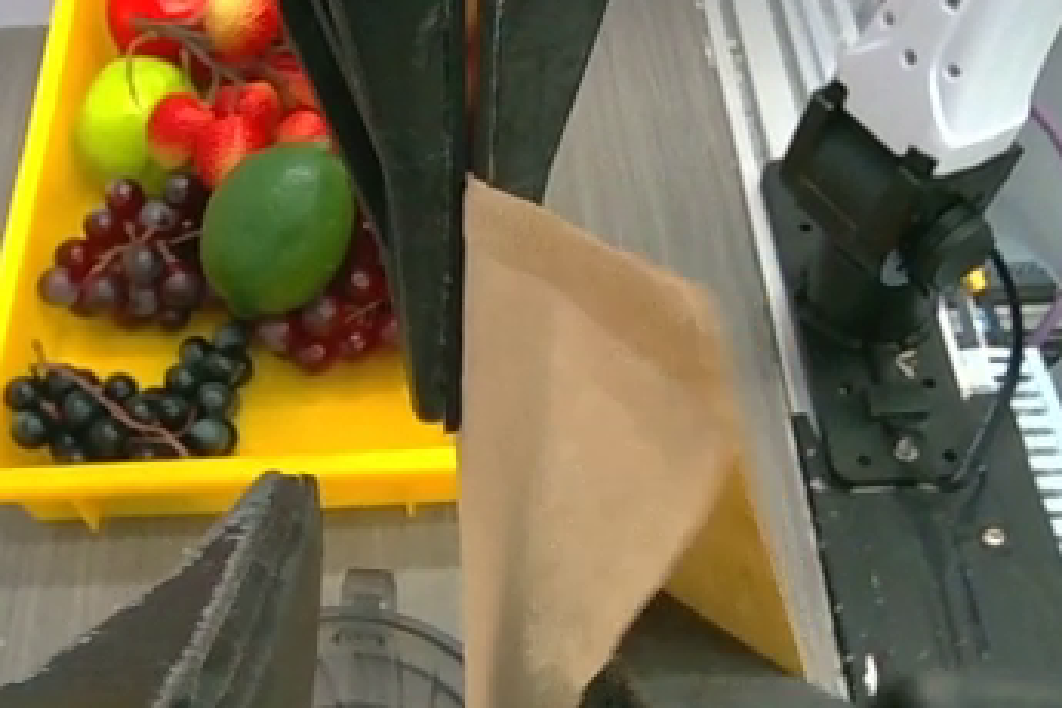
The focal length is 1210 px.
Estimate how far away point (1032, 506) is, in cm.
55.1
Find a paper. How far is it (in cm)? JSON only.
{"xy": [571, 327], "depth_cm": 11.3}
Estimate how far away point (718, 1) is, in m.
0.755
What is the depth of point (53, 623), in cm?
54.9
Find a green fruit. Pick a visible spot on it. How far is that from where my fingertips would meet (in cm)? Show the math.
Where the fingertips would meet: pixel (412, 505), depth ≈ 14.9 cm
Green fruit: pixel (284, 210), depth ≈ 54.2 cm
Forward = object depth − fingertip depth = 54.2 − 14.9 = 39.3 cm
Right of the fingertips ≈ -6.6 cm
Down from the fingertips ≈ -8.4 cm
Straight-line distance = √(forward² + right² + down²) = √(39.3² + (-6.6)² + (-8.4)²) = 40.7 cm
